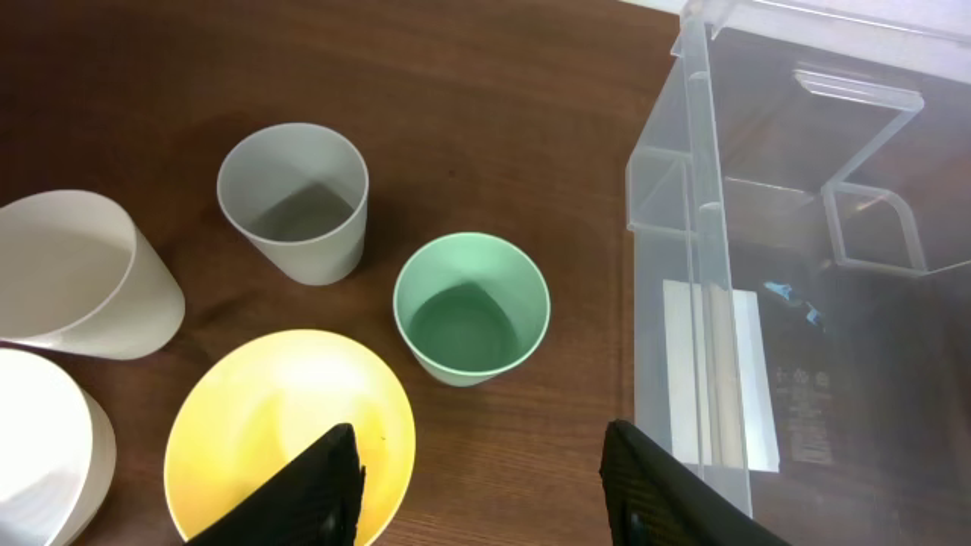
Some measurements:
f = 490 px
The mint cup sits 22.3 cm from the gripper's fingertips.
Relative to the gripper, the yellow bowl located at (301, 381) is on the left.
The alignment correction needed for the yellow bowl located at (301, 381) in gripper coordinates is 11.0 cm to the left and 11.3 cm down.
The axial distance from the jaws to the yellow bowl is 16.3 cm.
